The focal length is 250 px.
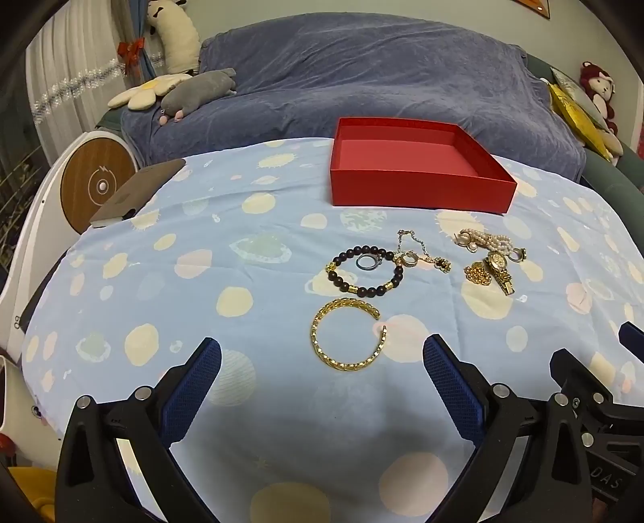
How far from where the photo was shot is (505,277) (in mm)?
198

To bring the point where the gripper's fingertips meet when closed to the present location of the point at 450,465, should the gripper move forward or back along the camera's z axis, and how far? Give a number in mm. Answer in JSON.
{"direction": "back", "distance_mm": 20}

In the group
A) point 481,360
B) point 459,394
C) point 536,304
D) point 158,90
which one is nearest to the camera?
point 459,394

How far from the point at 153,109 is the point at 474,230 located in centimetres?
138.2

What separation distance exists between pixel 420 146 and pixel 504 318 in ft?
1.208

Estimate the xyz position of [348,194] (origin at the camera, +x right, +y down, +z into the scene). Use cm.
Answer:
(2.9, -8.8, 28.0)

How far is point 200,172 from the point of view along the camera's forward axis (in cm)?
40.6

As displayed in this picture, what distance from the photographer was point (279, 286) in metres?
0.221

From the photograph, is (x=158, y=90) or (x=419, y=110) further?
(x=158, y=90)

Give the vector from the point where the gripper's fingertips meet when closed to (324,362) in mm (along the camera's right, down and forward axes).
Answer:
(1, 32, 41)

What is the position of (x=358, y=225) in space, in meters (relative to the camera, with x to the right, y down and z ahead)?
(0.038, -0.049, 0.267)

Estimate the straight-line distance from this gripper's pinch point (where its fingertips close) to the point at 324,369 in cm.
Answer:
5.2

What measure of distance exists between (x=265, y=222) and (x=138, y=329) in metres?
0.187

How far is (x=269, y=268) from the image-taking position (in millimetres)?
235

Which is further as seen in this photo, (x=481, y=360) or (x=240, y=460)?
(x=481, y=360)

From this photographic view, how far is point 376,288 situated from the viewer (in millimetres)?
206

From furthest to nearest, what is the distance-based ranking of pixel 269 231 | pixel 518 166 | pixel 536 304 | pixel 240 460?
pixel 518 166
pixel 269 231
pixel 536 304
pixel 240 460

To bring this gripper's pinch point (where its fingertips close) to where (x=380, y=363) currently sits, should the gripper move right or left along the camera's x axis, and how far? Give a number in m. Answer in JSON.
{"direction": "right", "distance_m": 0.041}

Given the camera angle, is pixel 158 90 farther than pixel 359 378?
Yes

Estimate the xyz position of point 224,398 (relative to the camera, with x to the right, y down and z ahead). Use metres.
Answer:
(-0.072, 0.093, 0.154)

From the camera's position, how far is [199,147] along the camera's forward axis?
33.90 inches

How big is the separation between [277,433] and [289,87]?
1303 mm

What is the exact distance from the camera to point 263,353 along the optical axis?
7.02 inches

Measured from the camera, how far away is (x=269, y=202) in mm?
311

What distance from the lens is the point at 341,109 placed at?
74.7 centimetres

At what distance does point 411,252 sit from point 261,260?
0.149m

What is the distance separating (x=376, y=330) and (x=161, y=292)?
8.56 inches
